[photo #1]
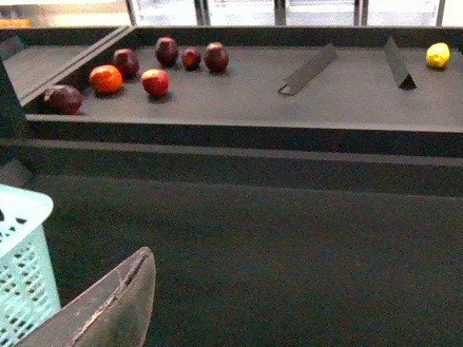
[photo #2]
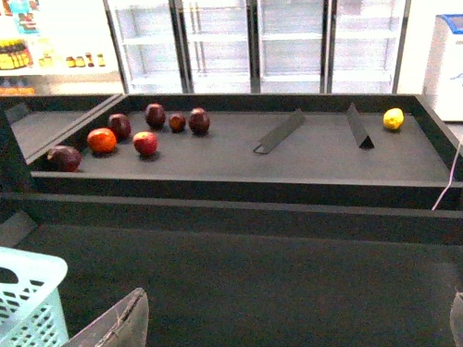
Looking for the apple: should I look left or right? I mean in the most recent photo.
left
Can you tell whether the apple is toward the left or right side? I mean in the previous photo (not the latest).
left
